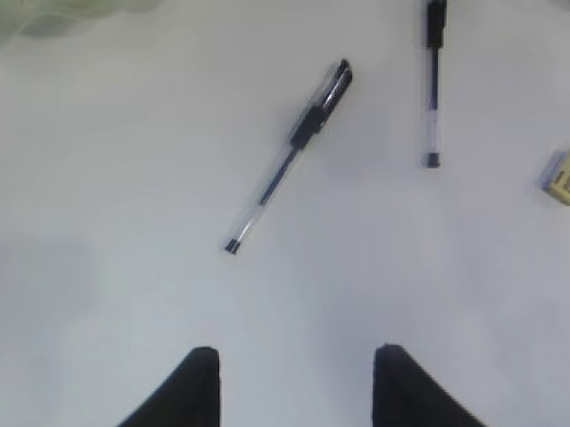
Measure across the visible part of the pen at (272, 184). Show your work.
Physical size ≈ 14.8 cm
Edges: (230, 253), (348, 64)
Size in pixels = √((348 - 230)² + (253 - 64)²) = 223 px
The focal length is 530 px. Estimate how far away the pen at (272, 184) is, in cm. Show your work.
Distance = focal length · physical size / size in pixels = 530 · 14.8 / 223 = 35.2 cm
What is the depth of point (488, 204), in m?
0.360
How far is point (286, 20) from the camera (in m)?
0.363
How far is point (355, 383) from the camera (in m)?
0.342
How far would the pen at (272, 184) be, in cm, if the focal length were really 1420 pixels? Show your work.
Distance = focal length · physical size / size in pixels = 1420 · 14.8 / 223 = 94.2 cm
